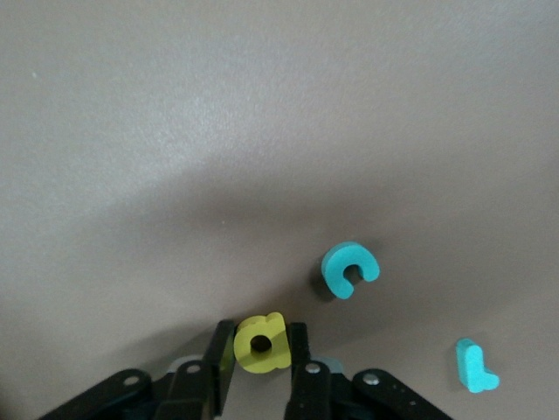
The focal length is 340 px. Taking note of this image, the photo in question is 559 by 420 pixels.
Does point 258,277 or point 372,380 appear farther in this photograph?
point 258,277

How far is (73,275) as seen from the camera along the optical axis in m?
0.146

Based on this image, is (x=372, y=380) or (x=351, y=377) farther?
(x=351, y=377)

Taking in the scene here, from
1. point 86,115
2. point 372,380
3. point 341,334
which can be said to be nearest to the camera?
point 372,380

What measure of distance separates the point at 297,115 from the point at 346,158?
0.029m

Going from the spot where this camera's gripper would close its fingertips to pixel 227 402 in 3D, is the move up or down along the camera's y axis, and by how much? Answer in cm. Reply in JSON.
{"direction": "down", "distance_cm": 2.7}

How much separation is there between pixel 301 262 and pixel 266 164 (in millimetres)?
47

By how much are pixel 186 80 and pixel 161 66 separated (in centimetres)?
1.2

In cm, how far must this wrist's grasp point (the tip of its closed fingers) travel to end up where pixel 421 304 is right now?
8.1

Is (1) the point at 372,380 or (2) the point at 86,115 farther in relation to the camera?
(2) the point at 86,115

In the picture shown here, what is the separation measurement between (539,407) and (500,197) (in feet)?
0.381

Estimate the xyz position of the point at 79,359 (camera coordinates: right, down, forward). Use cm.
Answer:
(-9.1, 6.5, 15.1)

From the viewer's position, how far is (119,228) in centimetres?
14.6

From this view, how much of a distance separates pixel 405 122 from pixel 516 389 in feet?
0.499

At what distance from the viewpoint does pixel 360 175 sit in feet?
0.509

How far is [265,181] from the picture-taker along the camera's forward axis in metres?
0.151

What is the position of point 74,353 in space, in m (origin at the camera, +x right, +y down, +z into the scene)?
(-0.093, 0.063, 0.150)

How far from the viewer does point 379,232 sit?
0.522 feet

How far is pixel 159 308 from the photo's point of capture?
5.99 inches

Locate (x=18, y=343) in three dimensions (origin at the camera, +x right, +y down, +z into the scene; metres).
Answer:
(-0.115, 0.057, 0.147)

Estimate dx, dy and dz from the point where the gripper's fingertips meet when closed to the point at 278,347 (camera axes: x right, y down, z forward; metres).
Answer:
(0.009, -0.002, -0.013)

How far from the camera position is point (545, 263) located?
17.0 cm

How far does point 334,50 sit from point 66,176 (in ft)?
0.417

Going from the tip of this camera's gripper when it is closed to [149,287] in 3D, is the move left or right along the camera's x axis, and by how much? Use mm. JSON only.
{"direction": "left", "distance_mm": 49}

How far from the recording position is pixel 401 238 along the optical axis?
0.161 meters

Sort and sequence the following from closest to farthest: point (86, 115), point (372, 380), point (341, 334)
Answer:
point (372, 380), point (86, 115), point (341, 334)

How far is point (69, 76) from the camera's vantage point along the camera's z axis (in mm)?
137
